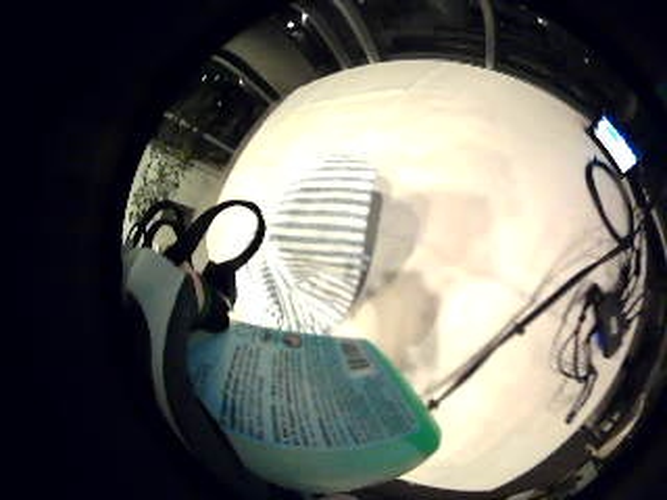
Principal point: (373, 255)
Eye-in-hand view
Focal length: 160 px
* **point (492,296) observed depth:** 13.1 centimeters
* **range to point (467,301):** 14.1 centimeters
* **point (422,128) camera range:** 18.9 centimeters
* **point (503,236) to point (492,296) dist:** 6.4 centimeters
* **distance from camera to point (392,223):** 18.4 centimeters
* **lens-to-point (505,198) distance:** 13.7 centimeters
